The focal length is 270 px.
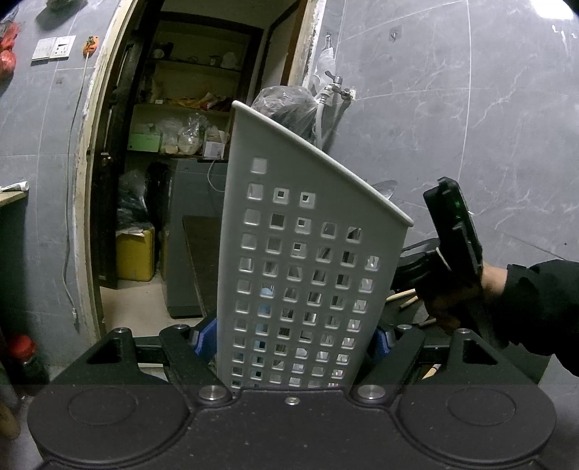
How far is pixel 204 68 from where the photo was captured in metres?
1.684

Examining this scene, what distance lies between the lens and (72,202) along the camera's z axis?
670mm

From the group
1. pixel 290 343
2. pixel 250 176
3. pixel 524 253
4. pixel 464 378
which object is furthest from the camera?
pixel 524 253

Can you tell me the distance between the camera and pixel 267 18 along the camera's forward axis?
5.311 ft

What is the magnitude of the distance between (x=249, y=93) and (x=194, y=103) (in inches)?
17.26

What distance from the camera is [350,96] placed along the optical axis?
803 mm

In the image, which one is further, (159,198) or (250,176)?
(159,198)

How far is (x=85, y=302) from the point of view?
30.99 inches

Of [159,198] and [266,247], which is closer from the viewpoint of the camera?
[266,247]

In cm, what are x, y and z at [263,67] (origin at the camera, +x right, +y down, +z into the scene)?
(-21.5, -137.9, 170.2)

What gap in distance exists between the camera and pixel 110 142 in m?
1.235

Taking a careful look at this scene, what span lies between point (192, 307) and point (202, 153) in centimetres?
123.2

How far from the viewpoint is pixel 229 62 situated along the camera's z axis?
1743 mm

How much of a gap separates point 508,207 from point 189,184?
1.218m

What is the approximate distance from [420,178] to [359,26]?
0.685 metres

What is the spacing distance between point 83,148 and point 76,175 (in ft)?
0.303

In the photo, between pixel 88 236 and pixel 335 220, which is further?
pixel 88 236

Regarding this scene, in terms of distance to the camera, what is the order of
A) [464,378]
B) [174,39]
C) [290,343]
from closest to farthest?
1. [464,378]
2. [290,343]
3. [174,39]

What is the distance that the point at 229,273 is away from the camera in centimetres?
10.9

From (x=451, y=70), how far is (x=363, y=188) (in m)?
0.653

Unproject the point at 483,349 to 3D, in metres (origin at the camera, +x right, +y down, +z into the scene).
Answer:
(0.068, 0.035, 0.074)

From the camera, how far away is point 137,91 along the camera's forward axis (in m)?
1.489

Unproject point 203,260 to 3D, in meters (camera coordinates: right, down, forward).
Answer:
(-0.135, 0.016, 0.398)
